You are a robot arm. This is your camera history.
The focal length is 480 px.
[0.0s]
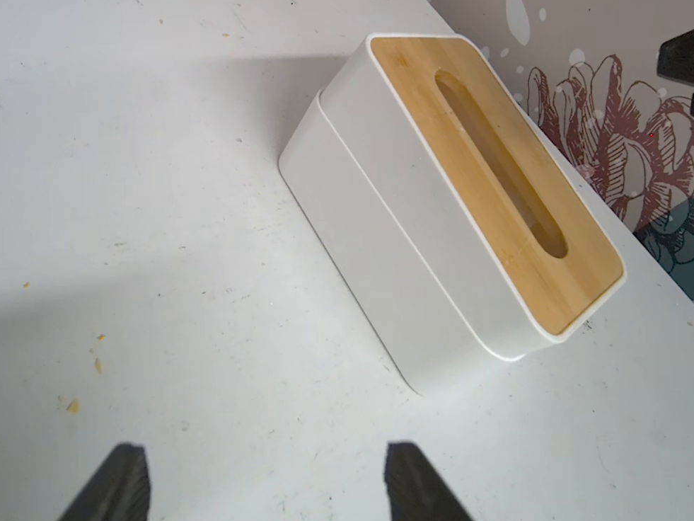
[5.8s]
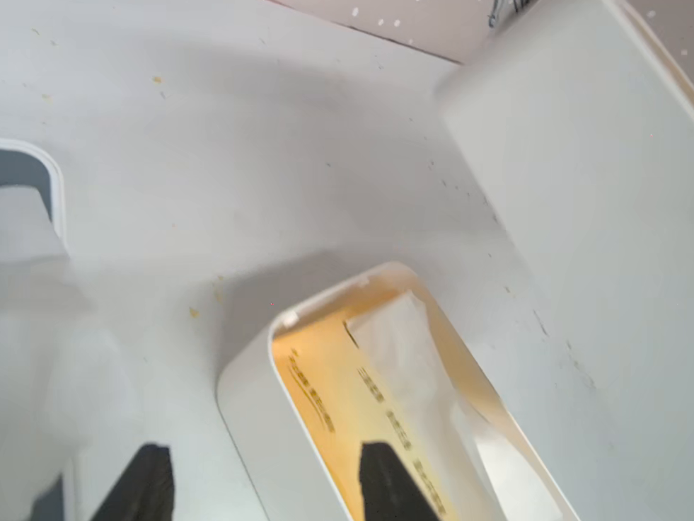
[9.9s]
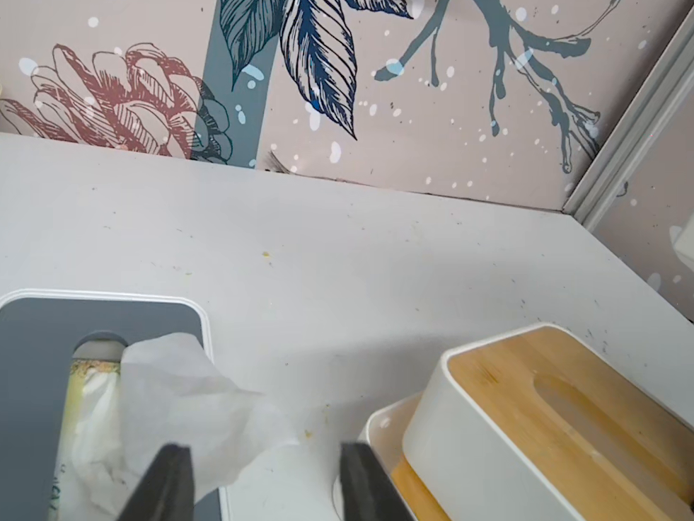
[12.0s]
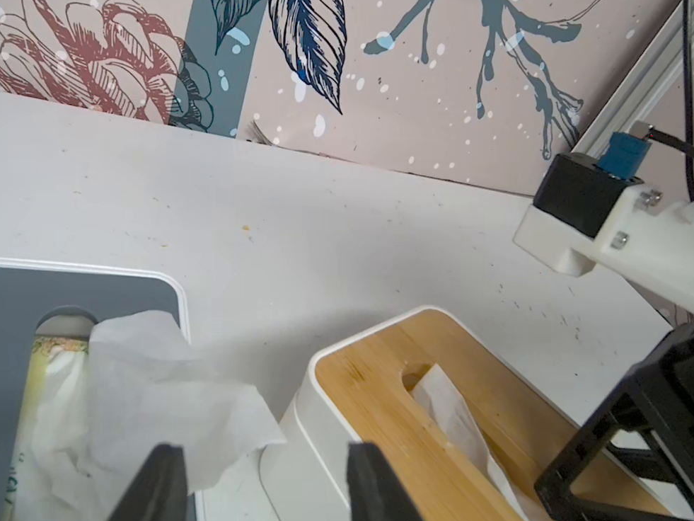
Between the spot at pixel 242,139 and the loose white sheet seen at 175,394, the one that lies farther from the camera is the spot at pixel 242,139.
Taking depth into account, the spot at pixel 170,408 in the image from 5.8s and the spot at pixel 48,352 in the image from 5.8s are 123 millimetres apart.
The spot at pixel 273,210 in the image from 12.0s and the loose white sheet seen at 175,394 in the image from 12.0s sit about 308 millimetres from each other.
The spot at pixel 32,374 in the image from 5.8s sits 119 millimetres from the camera.
